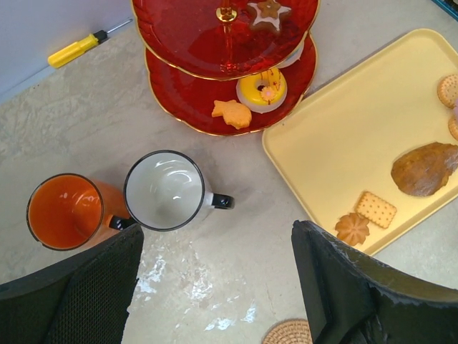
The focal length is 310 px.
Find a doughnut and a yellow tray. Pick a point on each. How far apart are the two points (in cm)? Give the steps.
Doughnut: pixel (261, 89), depth ≈ 41.4 cm
Yellow tray: pixel (332, 143), depth ≈ 42.7 cm
Offset in the image plane ≈ 12.2 cm
Depth offset = 42.7 − 41.4 = 1.3 cm
Total distance = √(offset in the image plane² + depth offset²) = √(12.2² + 1.3²) = 12.3 cm
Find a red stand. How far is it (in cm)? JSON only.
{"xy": [181, 93], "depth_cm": 43.0}
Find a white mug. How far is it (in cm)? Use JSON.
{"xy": [164, 190], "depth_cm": 42.1}
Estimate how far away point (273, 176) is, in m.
0.426
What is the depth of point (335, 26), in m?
0.459
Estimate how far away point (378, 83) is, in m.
0.438
